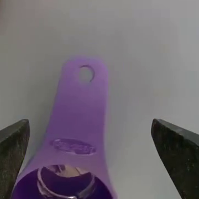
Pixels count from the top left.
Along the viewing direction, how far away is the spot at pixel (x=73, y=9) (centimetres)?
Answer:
14 cm
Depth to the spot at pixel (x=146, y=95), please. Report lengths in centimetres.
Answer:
15 cm
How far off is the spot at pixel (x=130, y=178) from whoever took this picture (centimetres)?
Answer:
17 cm
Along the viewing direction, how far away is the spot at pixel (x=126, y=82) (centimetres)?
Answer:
15 cm
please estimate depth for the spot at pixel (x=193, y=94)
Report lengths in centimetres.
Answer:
16 cm
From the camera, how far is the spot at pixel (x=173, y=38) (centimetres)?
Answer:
15 cm
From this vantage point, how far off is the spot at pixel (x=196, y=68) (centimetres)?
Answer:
15 cm
